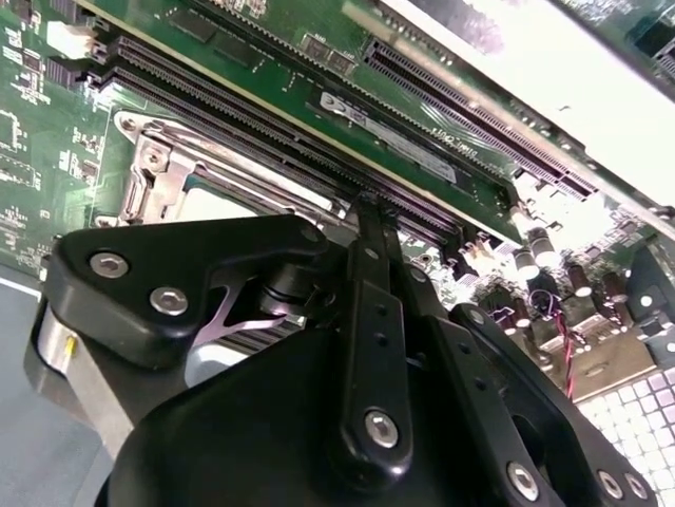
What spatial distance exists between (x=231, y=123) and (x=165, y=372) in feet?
0.306

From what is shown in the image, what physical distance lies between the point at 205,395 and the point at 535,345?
173 mm

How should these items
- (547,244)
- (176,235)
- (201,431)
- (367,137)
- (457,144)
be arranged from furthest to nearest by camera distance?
1. (547,244)
2. (457,144)
3. (367,137)
4. (176,235)
5. (201,431)

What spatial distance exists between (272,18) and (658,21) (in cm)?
10.4

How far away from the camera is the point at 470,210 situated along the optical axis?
124mm

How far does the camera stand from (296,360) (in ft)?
0.253

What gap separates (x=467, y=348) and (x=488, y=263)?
2.71 inches

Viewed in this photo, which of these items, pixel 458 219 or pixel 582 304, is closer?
pixel 458 219

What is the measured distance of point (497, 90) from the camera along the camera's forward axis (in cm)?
6.1

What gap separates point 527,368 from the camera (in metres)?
0.103

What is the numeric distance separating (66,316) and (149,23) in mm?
70

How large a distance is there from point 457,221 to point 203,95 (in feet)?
0.324

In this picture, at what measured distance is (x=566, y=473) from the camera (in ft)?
0.263

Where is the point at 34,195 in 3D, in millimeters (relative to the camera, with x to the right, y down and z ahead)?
(-128, -23, 175)

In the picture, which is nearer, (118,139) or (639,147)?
(639,147)

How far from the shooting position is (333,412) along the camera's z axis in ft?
0.213

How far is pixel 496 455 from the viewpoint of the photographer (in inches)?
2.59

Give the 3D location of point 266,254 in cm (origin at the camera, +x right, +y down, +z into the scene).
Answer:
(-1.6, 0.1, 9.9)

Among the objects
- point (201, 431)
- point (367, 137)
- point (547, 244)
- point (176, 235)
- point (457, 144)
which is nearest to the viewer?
point (201, 431)

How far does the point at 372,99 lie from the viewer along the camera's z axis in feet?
0.436

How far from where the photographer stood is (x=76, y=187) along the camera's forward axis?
0.556 ft

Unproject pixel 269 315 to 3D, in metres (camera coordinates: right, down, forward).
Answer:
(-0.018, 0.017, 0.114)

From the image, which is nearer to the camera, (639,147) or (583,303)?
(639,147)
